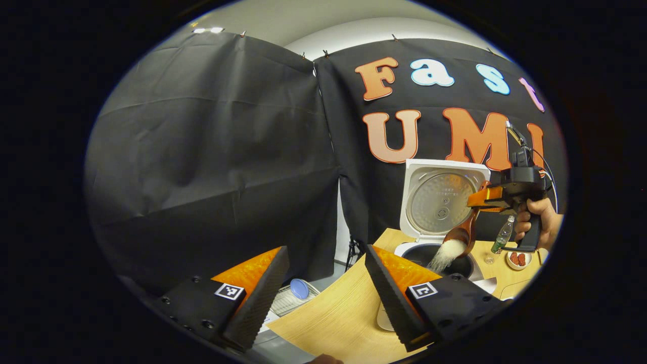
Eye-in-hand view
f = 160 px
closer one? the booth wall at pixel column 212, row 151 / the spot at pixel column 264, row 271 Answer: The spot at pixel column 264, row 271.
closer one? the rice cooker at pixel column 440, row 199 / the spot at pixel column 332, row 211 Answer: The rice cooker at pixel column 440, row 199.
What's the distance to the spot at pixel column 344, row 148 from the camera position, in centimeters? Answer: 102.1 centimeters.
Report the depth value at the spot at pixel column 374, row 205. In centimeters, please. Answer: 103.0 centimeters.
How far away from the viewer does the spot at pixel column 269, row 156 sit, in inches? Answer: 25.7 inches.
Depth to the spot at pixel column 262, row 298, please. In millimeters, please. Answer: 71 millimeters.
